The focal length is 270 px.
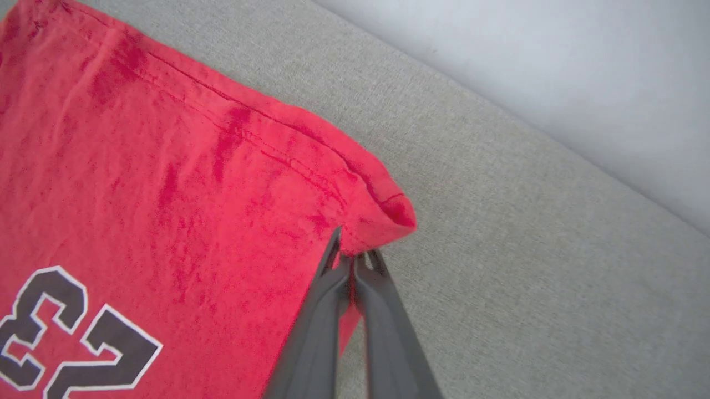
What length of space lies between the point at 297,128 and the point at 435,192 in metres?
0.109

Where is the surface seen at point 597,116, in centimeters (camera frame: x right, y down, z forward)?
(21.6, -7.3, 23.5)

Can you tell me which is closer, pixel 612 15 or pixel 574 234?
pixel 612 15

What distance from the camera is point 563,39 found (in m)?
0.194

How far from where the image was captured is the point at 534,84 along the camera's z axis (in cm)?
24.3

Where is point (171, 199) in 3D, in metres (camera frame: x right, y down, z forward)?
(-0.122, 0.001, 0.181)

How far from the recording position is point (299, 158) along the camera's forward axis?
0.621 feet

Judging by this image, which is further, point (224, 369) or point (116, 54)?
point (116, 54)

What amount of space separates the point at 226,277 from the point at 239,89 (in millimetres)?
135

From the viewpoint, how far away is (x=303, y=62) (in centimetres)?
21.4

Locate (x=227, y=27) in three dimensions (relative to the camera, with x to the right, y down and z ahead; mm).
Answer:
(-102, -137, 215)

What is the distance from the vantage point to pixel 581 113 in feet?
0.794

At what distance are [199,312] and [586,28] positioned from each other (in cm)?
31.6

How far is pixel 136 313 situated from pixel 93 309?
29mm

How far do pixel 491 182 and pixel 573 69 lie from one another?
0.116 meters

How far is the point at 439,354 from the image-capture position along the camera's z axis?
175 millimetres

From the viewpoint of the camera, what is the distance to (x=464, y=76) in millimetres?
282

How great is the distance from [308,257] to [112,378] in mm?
138

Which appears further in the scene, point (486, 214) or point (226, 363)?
point (486, 214)

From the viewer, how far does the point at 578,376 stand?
0.179 m

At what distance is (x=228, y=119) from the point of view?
0.195 m
